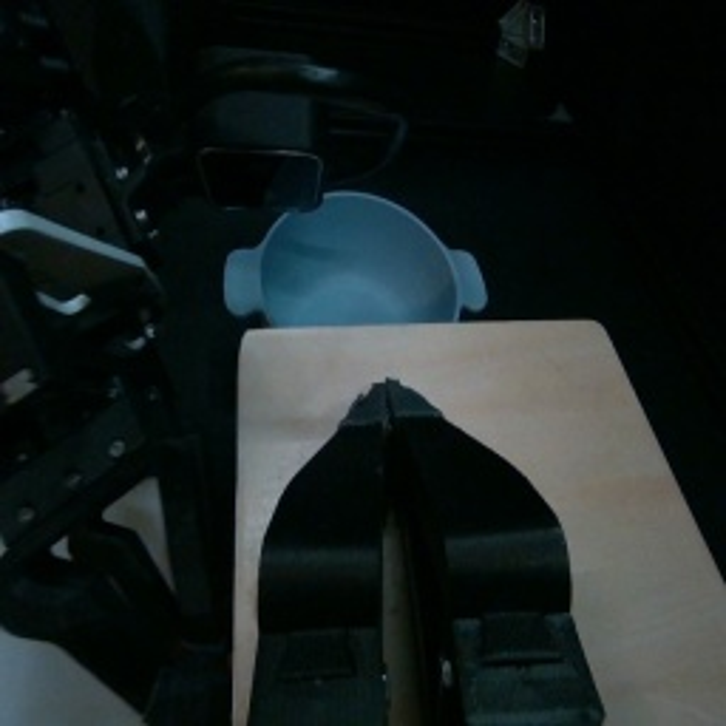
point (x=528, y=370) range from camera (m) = 0.167
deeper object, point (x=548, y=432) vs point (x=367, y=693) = point (x=548, y=432)
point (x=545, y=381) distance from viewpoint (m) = 0.166
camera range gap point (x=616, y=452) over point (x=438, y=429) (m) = 0.047
